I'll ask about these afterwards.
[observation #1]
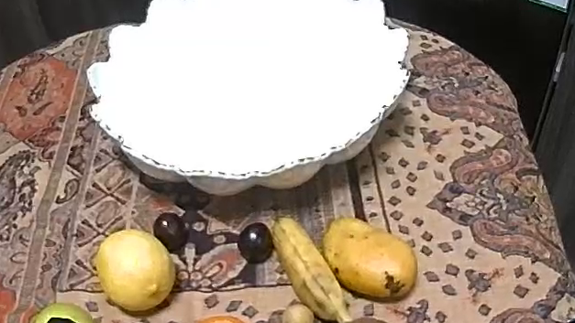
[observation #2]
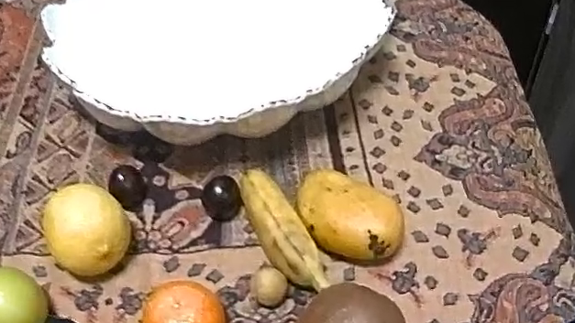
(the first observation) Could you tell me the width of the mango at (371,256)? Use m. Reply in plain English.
It measures about 0.049 metres.

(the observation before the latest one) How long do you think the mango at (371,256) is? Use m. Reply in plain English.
That's around 0.073 metres.

